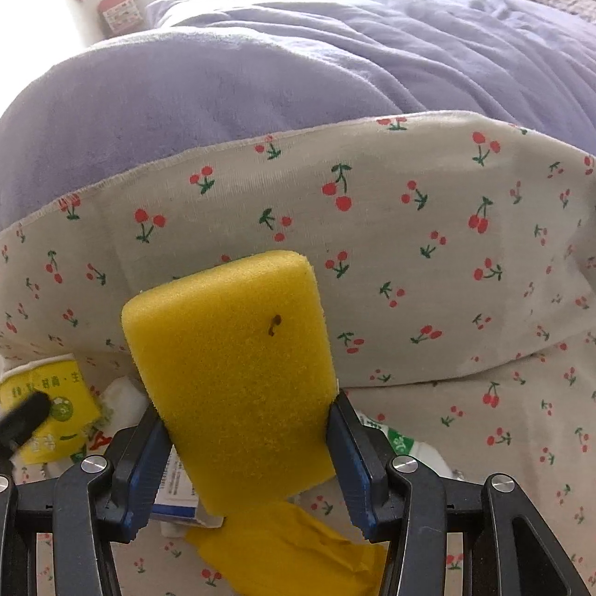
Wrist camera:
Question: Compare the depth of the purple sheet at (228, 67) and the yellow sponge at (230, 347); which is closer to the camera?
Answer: Closer: the yellow sponge

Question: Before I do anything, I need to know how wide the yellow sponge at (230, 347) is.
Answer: Best guess: 5.8 cm.

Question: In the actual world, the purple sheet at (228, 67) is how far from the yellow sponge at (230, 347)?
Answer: Somewhere around 16.1 cm.

